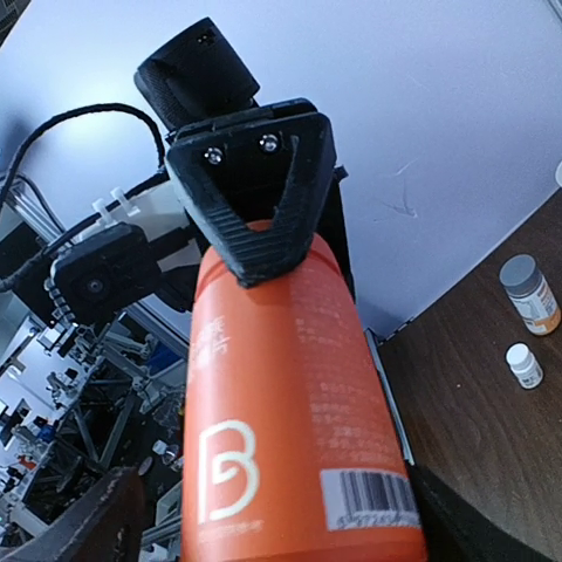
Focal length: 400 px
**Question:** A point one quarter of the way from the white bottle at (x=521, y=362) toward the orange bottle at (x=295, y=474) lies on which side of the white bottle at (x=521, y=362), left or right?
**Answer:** Left

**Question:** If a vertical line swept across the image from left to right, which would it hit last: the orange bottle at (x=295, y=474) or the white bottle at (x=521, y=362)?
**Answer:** The white bottle

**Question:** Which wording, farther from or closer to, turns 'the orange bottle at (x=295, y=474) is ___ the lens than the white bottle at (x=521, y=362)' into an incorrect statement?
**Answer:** Farther from

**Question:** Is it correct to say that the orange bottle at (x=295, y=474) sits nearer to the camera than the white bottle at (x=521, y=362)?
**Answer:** Yes

